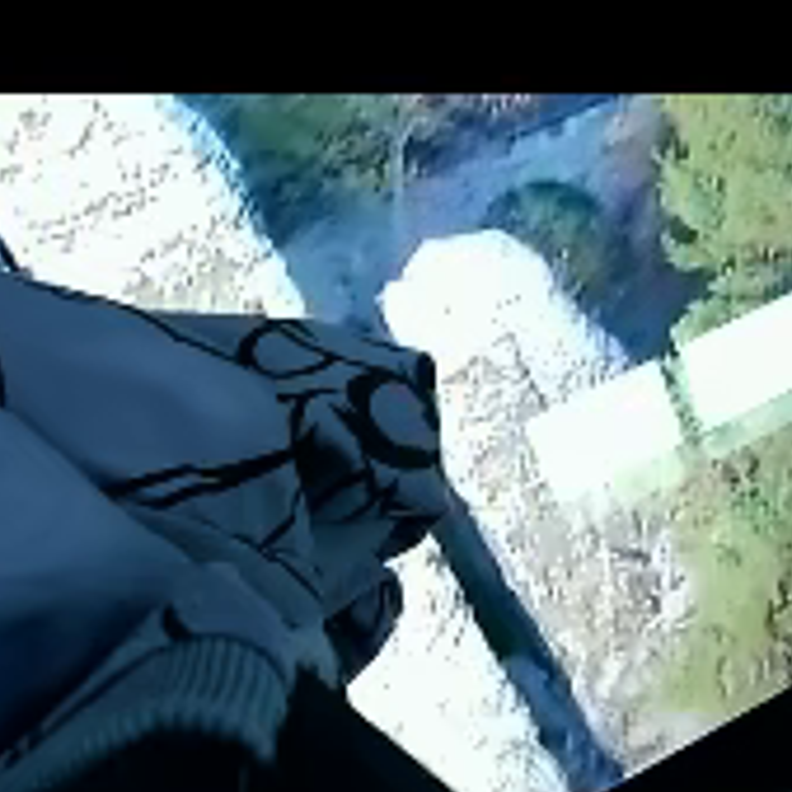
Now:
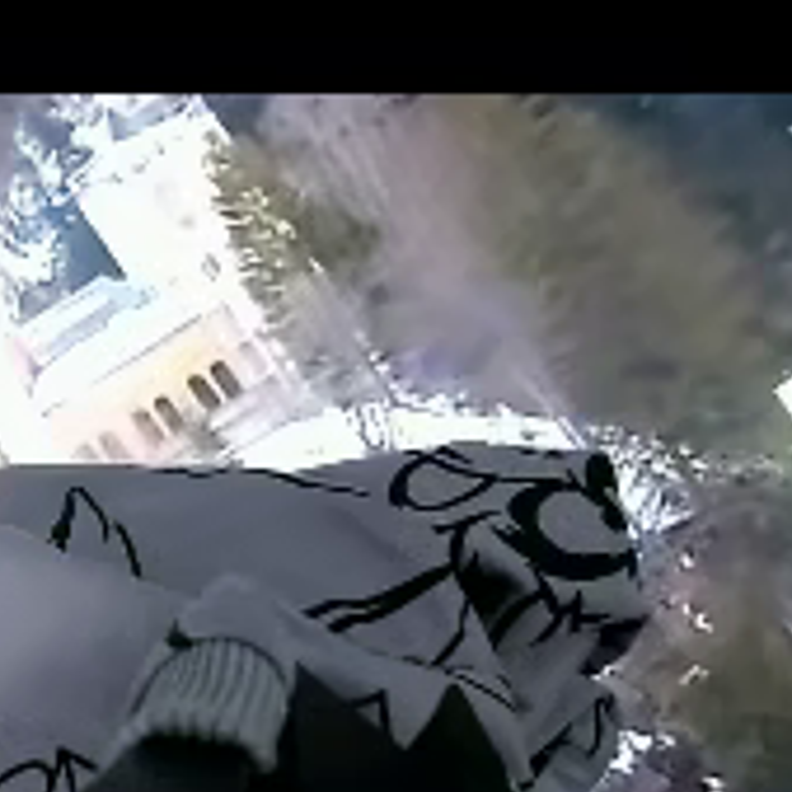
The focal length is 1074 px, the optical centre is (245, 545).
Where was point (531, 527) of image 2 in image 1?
[364, 410]
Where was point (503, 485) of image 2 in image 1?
[343, 365]
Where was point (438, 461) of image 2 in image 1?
[285, 331]
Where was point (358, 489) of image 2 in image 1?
[211, 345]
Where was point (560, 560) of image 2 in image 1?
[384, 446]
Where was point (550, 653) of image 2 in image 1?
[353, 533]
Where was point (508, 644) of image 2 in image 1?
[321, 516]
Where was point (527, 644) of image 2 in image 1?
[337, 520]
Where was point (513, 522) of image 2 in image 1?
[348, 403]
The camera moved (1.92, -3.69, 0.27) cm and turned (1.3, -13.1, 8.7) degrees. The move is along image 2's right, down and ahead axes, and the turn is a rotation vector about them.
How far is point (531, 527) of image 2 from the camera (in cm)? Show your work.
Same point in image 1: (364, 410)
Lens distortion: small
With the camera's turn undone = (364, 410) rotated by (-1.3, 13.1, -8.7) degrees = (600, 392)
Parallax in y = 392 − 527 = -135 px
Pixels from centre = 392 − 545 = -153 px
Depth = (focal length × move down − pixels from centre × move ahead) / parallax = (1074 × (-3.69) − (-153) × 0.27) / (-135) = (-3963.06 − (-41.31)) / (-135) = -3921.75 / (-135) = 29.1 cm
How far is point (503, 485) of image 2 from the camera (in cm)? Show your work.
Same point in image 1: (343, 365)
Lens distortion: small
With the camera's turn undone = (343, 365) rotated by (-1.3, 13.1, -8.7) degrees = (570, 350)
Parallax in y = 350 − 485 = -135 px
Pixels from centre = 350 − 545 = -195 px
Depth = (focal length × move down − pixels from centre × move ahead) / parallax = (1074 × (-3.69) − (-195) × 0.27) / (-135) = (-3963.06 − (-52.65)) / (-135) = -3910.41 / (-135) = 29.0 cm
